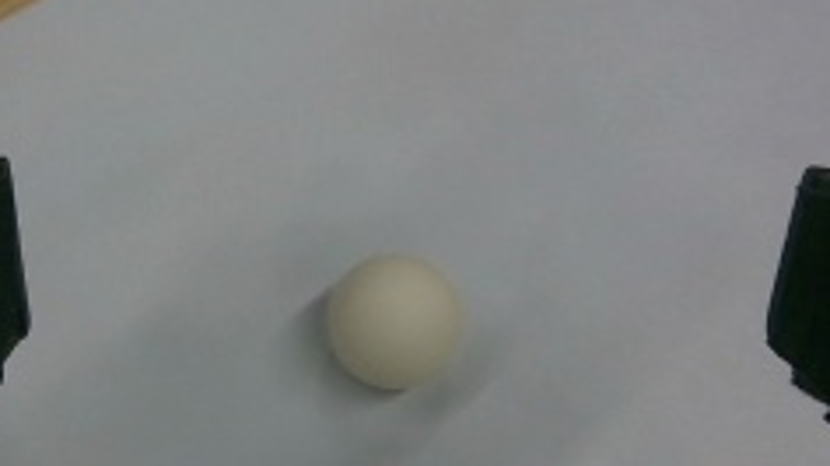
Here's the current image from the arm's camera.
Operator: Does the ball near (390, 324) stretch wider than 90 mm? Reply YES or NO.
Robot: NO
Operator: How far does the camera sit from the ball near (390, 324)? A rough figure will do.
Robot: 214 mm
